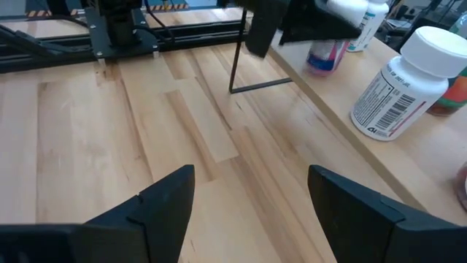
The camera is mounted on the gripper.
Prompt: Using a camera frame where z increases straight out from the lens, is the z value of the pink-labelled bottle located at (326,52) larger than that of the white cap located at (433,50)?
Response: Yes.

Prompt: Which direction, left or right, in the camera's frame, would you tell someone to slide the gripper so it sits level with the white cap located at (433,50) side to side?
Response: Right.

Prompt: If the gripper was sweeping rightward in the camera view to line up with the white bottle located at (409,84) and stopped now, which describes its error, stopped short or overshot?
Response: Stopped short.

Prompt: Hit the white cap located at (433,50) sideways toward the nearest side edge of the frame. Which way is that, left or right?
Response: Right.

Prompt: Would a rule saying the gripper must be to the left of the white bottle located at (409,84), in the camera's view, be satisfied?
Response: Yes.

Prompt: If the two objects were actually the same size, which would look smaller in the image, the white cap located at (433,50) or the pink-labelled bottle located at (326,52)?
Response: The pink-labelled bottle.

